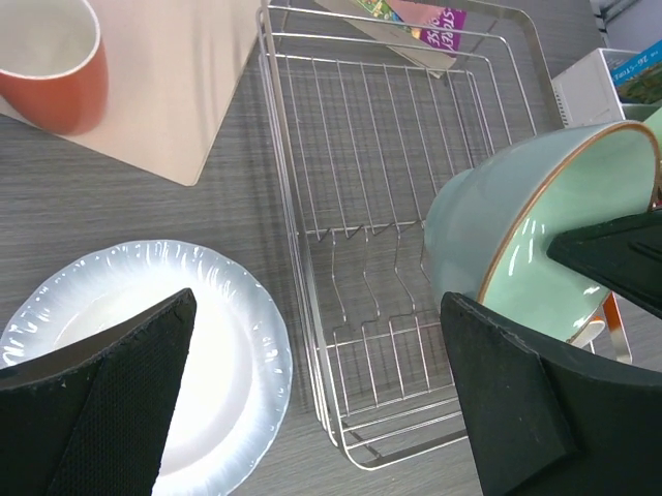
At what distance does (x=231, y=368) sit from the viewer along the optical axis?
0.34 m

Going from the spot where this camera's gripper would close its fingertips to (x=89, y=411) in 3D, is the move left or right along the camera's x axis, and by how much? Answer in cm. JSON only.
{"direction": "left", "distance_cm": 4.5}

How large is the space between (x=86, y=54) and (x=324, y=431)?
38.0cm

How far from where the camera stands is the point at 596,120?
53.5cm

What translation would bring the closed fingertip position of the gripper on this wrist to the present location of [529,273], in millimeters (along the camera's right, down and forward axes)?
(107, -6, 63)

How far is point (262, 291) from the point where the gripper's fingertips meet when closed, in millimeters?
202

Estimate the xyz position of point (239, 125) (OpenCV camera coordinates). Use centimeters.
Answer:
(-9.4, -12.7, 41.3)

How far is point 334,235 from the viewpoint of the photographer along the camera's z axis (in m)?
0.42

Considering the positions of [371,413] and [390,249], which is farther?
[390,249]

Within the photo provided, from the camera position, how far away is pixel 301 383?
1.236 feet

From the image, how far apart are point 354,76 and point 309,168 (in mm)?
139

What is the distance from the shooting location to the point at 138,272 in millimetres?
317

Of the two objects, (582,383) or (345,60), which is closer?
(582,383)

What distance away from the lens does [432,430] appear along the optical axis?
0.41 m

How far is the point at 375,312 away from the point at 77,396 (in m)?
0.36

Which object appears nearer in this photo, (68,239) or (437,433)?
(68,239)

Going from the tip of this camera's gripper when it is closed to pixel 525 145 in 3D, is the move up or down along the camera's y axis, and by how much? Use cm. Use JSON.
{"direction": "up", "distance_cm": 6.0}

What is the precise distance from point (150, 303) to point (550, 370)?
312 millimetres

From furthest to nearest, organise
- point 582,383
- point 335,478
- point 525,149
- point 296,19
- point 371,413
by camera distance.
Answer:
point 296,19 > point 371,413 > point 335,478 > point 525,149 > point 582,383

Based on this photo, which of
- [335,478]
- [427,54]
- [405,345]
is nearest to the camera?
[335,478]

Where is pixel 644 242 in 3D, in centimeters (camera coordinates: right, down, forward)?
(14.2, -0.4, 18.3)

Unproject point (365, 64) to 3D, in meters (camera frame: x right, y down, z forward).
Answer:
(0.041, -0.225, 0.489)

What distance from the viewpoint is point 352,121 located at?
46.4 cm

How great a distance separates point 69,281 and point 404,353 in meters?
0.31

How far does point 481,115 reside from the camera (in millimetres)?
543

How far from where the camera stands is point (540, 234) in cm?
20.8

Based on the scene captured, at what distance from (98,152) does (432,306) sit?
36.3 cm
